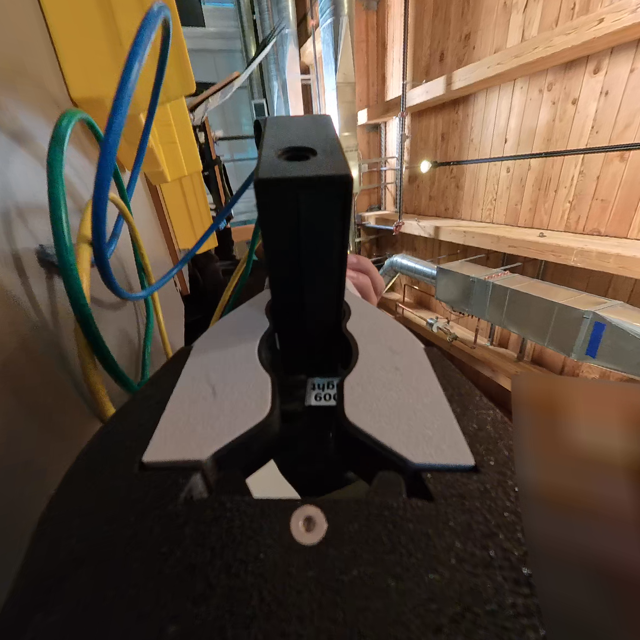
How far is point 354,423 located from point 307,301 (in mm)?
43

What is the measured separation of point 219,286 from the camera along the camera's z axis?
109.8 centimetres

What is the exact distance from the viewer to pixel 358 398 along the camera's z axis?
0.250 ft

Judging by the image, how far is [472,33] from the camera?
2.685m

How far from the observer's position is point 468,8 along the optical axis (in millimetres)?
2661

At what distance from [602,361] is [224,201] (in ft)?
9.716

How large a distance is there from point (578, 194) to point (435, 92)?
1.465 meters

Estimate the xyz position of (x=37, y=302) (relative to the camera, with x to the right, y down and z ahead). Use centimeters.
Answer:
(-12.2, -0.7, 12.5)

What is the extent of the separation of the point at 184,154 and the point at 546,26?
3117 millimetres

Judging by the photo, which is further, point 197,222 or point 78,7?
point 197,222

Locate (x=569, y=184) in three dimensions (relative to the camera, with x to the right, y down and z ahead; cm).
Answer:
(185.8, -101.2, 232.1)

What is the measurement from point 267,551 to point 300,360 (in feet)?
0.253

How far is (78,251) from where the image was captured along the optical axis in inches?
5.56

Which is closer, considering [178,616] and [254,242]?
[178,616]

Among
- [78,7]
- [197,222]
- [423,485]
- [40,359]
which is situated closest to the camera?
[423,485]

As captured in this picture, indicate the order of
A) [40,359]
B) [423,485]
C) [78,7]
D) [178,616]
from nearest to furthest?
[178,616]
[423,485]
[40,359]
[78,7]

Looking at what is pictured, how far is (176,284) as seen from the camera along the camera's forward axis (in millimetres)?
646

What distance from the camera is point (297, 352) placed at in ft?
0.384

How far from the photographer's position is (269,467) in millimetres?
851

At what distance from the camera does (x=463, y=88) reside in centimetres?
250.8

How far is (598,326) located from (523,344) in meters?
1.332

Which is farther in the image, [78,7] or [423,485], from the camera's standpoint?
[78,7]

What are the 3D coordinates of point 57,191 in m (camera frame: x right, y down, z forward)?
(-0.115, -0.056, 0.126)
